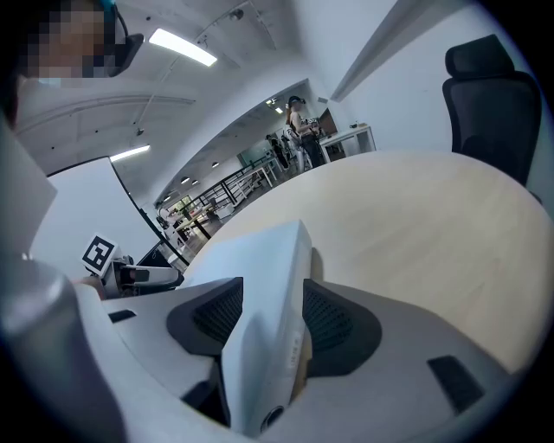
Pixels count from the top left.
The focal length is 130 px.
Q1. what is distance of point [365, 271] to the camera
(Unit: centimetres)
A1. Close to 14.6 centimetres.

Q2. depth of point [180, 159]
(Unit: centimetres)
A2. Point [180, 159] sits about 363.8 centimetres away.

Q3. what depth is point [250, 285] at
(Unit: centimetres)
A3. Somewhere near 14.7 centimetres.

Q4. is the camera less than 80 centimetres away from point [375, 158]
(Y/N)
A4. Y

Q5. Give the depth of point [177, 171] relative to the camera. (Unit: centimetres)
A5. Its depth is about 391.5 centimetres.

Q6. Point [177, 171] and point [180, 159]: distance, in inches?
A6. Looks like 20.7 inches.

